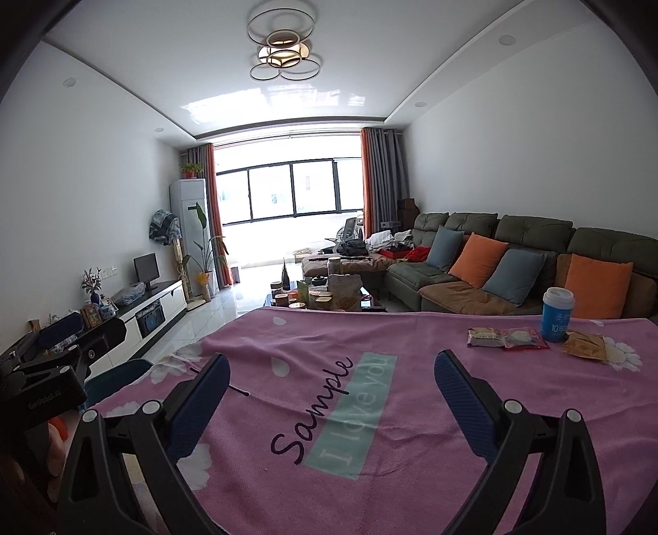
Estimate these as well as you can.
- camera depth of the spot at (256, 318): 1.5 ft
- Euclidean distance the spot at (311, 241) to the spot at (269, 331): 14.8 ft
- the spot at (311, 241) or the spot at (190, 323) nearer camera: the spot at (190, 323)
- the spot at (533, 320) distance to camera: 1.1 ft
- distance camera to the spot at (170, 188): 9.2 ft
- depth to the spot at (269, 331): 1.4 ft
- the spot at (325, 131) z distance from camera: 10.8 ft
